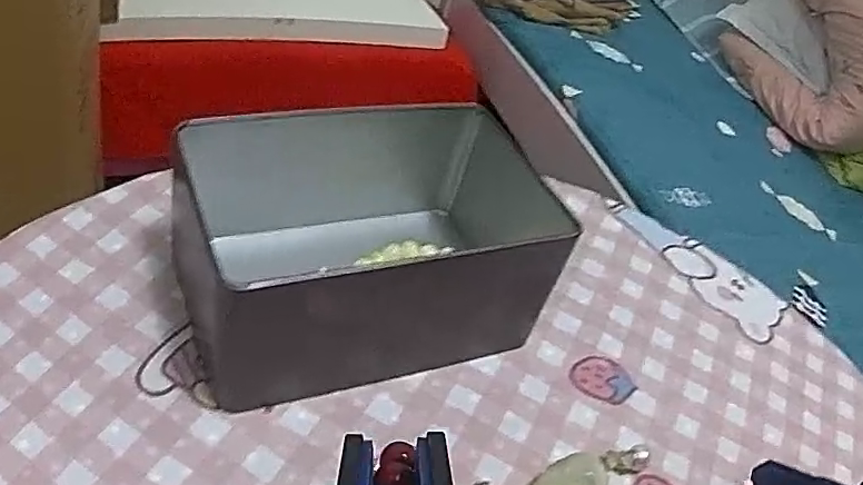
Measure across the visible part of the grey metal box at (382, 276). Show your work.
Actual size ~ 11.5 cm
Edge pixels: (348, 110), (403, 373)
Size in the image = sqrt((403 - 348)**2 + (373 - 110)**2) = 269 px
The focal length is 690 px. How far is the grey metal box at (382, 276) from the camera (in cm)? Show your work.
Distance from the camera = focal length * actual size / size in the image = 690 * 11.5 / 269 = 29.5 cm
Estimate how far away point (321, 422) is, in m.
0.257
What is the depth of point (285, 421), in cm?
25.3
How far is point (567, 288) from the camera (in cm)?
34.3
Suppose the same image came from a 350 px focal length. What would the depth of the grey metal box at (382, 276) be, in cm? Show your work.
Distance from the camera = focal length * actual size / size in the image = 350 * 11.5 / 269 = 15.0 cm
